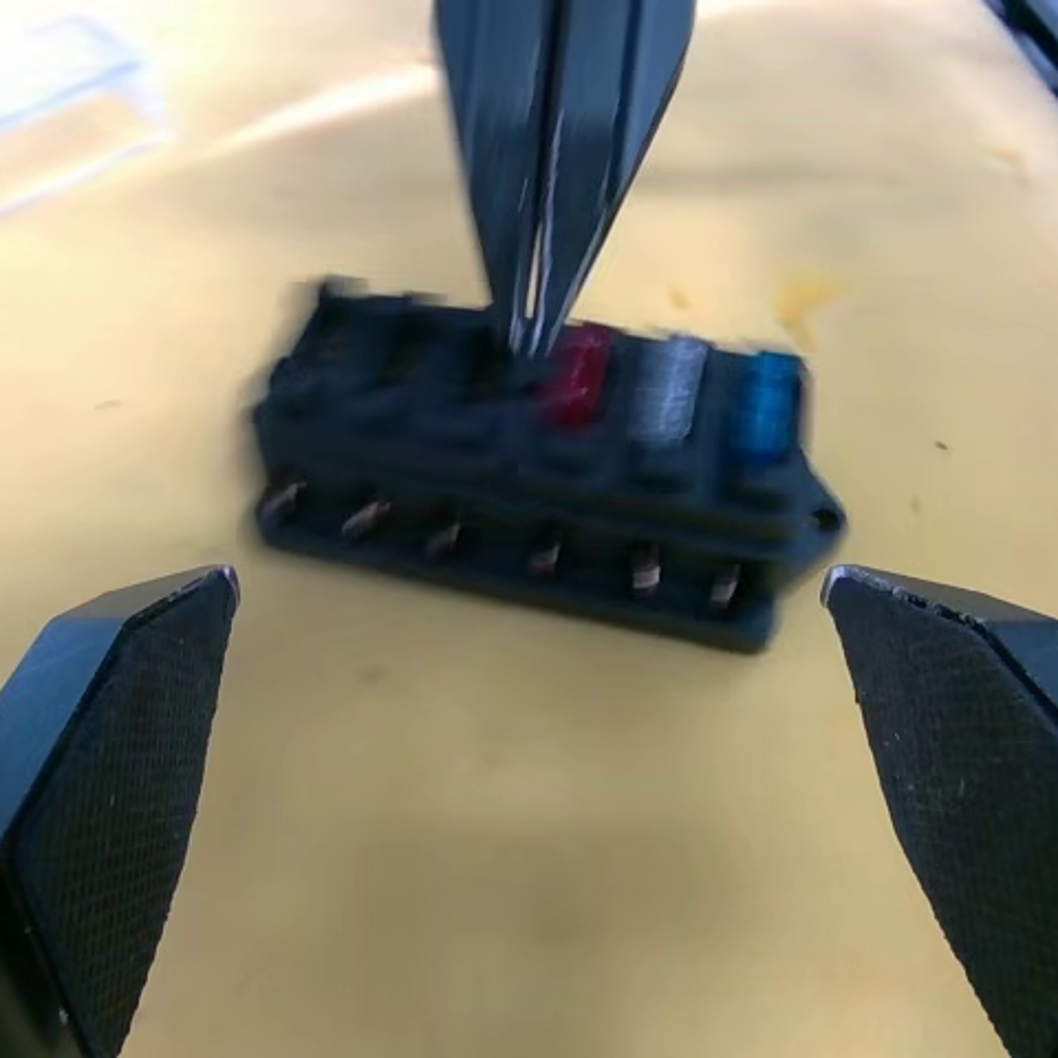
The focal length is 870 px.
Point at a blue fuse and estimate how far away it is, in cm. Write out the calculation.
Position in the image: (761, 404)
Edge pixels: (737, 409), (803, 409)
Apparent span = 803 - 737 = 66 px
Actual span: about 1.1 cm
Depth = focal length * actual span / apparent span = 870 * 1.1 / 66 = 14.5 cm
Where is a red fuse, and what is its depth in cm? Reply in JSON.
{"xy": [580, 375], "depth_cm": 14.9}
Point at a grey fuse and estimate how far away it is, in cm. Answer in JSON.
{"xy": [675, 393], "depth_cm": 14.7}
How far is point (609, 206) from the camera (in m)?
0.113
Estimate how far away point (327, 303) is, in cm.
16.5
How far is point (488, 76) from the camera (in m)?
0.109
